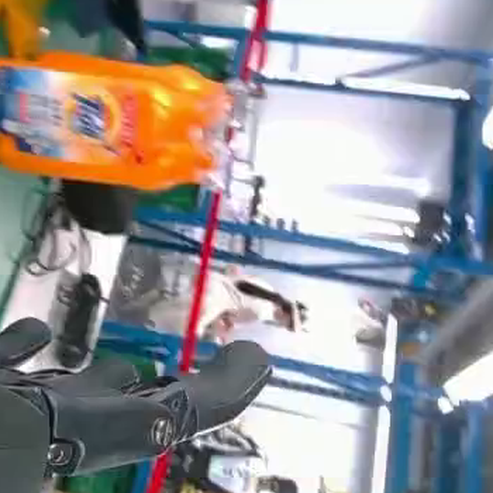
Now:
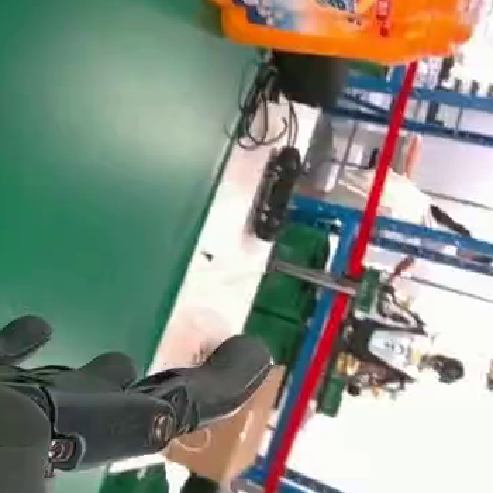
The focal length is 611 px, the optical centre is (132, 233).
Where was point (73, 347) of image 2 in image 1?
out of view
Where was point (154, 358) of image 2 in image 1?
out of view
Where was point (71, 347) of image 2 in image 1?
out of view
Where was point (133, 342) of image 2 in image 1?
out of view
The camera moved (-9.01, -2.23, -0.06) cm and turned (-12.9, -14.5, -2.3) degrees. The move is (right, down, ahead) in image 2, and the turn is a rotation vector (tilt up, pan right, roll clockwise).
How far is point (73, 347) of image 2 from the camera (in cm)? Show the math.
Match in image 1: out of view, so can't triangulate
Depth ≈ 67.0 cm
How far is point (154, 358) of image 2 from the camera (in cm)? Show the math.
Match in image 1: out of view, so can't triangulate
Depth ≈ 92.3 cm
